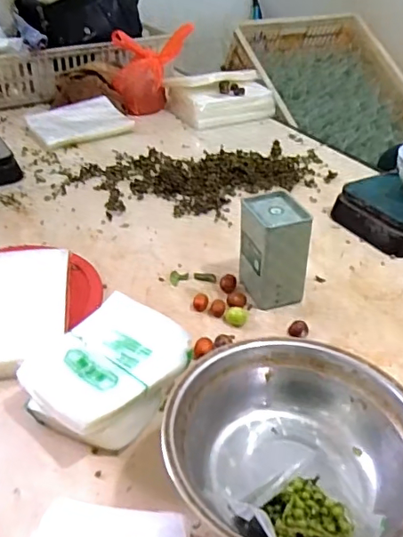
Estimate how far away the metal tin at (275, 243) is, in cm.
64.8
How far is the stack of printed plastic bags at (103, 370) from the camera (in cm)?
52.3
